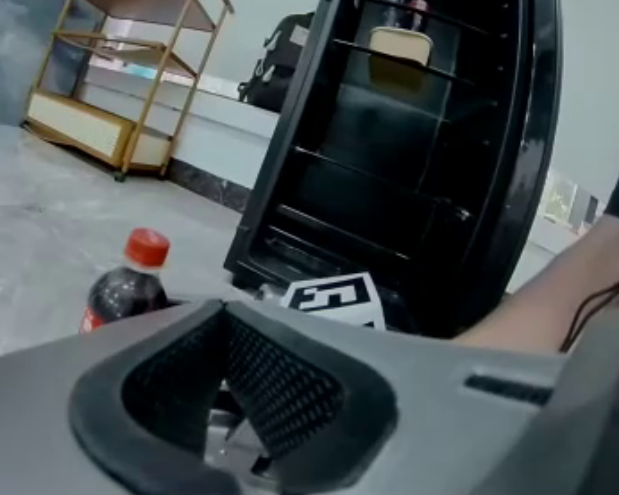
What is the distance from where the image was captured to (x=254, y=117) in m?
0.872

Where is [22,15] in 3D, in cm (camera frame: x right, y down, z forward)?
(-103.1, -83.1, 37.3)

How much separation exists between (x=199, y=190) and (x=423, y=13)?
2.927ft

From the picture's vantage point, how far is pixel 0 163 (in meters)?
0.358

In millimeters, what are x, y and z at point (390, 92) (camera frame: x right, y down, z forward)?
(215, -354, 596)

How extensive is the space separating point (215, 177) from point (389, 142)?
62.2 cm

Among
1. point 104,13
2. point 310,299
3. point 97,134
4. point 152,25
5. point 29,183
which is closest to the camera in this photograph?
point 310,299

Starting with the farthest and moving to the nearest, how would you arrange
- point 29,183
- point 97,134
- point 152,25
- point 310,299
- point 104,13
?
point 152,25 → point 104,13 → point 97,134 → point 29,183 → point 310,299

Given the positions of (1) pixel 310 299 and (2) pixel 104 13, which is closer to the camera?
(1) pixel 310 299

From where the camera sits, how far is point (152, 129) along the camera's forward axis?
2.879 feet

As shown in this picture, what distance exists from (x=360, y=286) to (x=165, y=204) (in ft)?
2.269

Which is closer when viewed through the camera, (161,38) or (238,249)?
(238,249)

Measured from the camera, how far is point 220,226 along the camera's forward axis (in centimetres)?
75.7

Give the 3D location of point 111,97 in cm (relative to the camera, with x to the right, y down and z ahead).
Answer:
(-87.2, -65.7, 86.7)

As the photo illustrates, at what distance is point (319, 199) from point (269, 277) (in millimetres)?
255

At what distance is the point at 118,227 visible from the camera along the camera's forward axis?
44.8 centimetres

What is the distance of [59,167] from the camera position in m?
0.538

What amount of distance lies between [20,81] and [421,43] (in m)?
1.385

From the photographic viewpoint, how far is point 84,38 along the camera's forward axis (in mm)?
545

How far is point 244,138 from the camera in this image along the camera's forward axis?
2.961ft

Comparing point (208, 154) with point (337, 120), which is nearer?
point (337, 120)

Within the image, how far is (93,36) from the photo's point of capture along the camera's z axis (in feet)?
1.755

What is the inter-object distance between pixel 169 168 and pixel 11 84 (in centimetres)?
79.4
